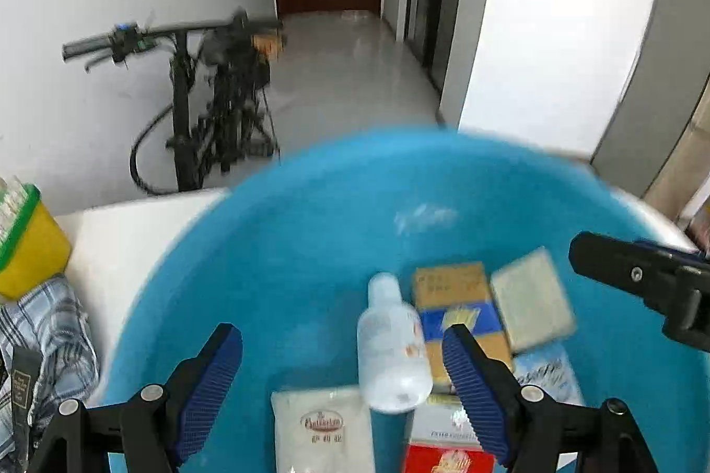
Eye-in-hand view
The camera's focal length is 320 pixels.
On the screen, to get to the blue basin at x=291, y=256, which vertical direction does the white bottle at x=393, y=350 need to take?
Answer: Up.
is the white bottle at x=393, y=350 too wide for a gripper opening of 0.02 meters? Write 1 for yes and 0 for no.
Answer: 1
